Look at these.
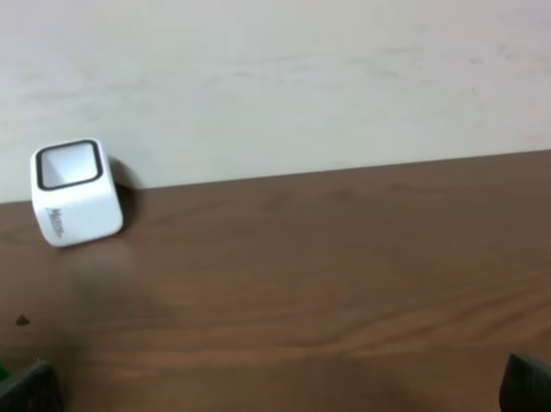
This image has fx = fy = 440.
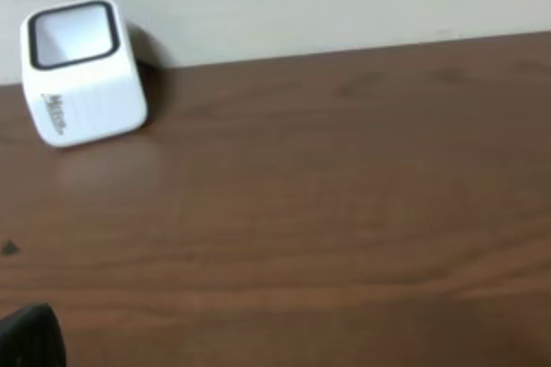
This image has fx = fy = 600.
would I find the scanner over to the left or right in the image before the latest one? left
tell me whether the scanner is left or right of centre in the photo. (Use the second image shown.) left
